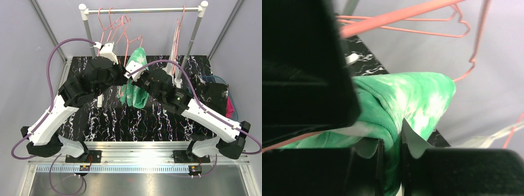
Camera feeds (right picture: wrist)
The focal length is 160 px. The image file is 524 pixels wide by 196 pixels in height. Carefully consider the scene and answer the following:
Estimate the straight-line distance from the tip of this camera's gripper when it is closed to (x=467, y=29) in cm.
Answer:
48.8

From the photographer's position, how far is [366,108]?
0.345 ft

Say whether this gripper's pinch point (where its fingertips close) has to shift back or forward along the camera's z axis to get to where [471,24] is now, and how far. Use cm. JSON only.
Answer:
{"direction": "forward", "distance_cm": 34.2}

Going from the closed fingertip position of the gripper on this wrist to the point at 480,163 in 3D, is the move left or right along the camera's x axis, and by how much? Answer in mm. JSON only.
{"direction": "right", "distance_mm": 20}

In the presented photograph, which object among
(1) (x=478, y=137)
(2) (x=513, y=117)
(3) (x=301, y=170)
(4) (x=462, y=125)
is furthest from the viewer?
(4) (x=462, y=125)

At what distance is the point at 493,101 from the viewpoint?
1.846 ft

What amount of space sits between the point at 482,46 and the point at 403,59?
30.3 centimetres

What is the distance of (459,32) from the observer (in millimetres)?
520

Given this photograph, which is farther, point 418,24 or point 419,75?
point 418,24

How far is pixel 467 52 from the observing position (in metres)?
0.54

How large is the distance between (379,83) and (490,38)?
50.0 centimetres

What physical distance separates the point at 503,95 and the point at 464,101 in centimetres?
13.3

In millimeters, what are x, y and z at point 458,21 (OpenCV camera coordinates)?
(201, -248, 501)

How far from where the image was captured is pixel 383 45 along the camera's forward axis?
0.72 metres

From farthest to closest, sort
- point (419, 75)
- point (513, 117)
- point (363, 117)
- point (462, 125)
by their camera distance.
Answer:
point (462, 125) > point (513, 117) > point (419, 75) > point (363, 117)

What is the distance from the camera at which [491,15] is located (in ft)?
1.49

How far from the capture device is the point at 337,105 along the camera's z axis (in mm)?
64

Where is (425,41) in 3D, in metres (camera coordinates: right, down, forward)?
(0.117, -0.217, 0.598)

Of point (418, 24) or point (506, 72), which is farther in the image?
point (418, 24)

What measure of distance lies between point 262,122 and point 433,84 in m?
0.17

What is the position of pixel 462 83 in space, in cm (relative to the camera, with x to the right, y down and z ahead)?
(25.2, -6.1, 59.4)

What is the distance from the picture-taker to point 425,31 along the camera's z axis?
1.903 ft

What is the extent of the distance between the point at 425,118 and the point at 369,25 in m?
0.15

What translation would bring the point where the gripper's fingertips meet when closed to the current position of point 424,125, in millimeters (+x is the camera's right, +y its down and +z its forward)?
(38, 11, 45)

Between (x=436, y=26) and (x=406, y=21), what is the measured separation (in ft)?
0.40

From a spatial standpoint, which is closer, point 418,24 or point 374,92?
point 374,92

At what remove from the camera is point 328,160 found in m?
0.03
